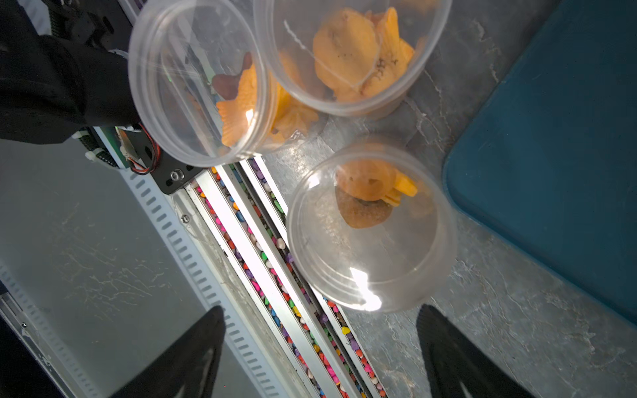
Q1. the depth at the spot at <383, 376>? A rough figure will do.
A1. around 255 millimetres

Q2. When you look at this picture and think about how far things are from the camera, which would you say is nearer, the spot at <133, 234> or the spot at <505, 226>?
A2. the spot at <505, 226>

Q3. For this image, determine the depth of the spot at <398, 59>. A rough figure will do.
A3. around 142 millimetres

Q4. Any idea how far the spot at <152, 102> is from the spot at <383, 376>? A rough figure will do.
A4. around 316 millimetres

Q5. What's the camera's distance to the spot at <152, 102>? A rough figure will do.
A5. around 96 millimetres

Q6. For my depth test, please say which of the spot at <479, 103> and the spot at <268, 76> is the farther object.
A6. the spot at <479, 103>

